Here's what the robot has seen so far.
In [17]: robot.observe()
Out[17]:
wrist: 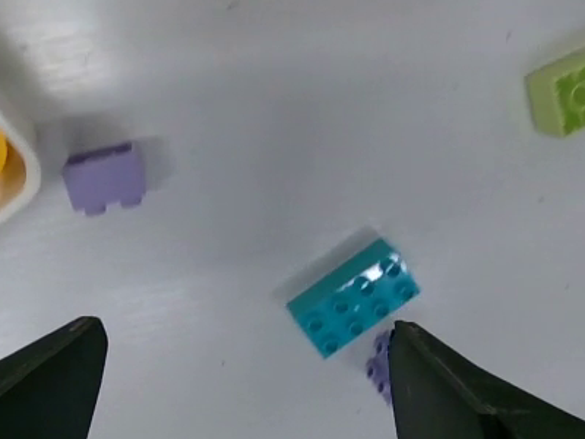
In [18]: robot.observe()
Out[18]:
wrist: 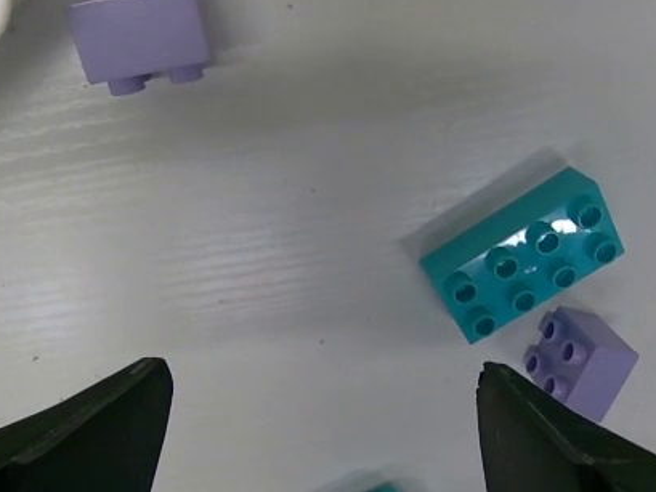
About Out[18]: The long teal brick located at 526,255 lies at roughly 21.3 cm from the camera.
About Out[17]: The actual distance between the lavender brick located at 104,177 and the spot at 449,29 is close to 17.9 cm.
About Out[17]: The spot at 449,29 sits 29.1 cm from the camera.
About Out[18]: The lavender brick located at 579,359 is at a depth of 22.4 cm.
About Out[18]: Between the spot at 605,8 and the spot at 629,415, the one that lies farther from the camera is the spot at 629,415.
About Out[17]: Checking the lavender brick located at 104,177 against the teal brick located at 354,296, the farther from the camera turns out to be the teal brick.
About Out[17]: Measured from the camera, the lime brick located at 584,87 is 29.8 cm away.
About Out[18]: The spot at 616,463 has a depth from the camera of 8.1 cm.
